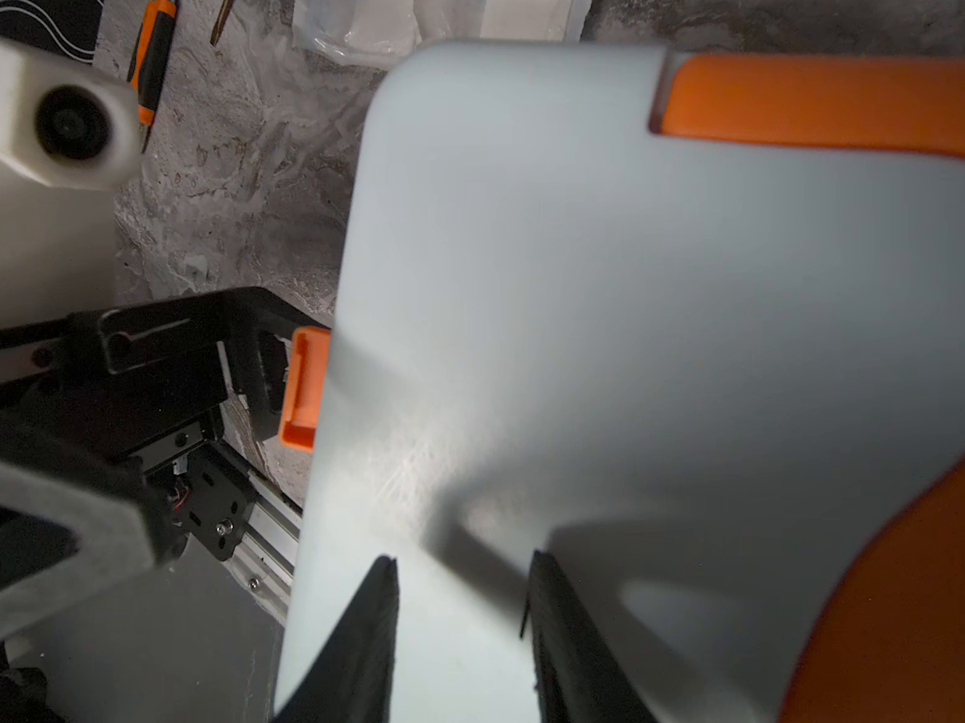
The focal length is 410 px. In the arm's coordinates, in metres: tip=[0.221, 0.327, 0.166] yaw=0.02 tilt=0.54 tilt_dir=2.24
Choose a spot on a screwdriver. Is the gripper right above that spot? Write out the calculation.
Screwdriver: pixel (149, 59)
Where the gripper would land: (475, 575)
Offset right in the image ≈ -0.330 m
Offset up in the image ≈ 0.255 m
Image right, in the arm's axes = (cos(yaw), sin(yaw)) = (cos(0.02), sin(0.02)) = (1.000, 0.020)
Image up, in the arm's axes = (-sin(yaw), cos(yaw)) = (-0.020, 1.000)
Move = offset right × image right + offset up × image up = -0.330 × (1.000, 0.020) + 0.255 × (-0.020, 1.000) = (-0.335, 0.248) m
Target = tip + move = (0.221, 0.327) + (-0.335, 0.248) = (-0.114, 0.575) m
Distance to move = √((-0.335)² + 0.248²) = 0.417 m
Lined up (within 0.02 m)? 0.417 ≥ 0.02, so no
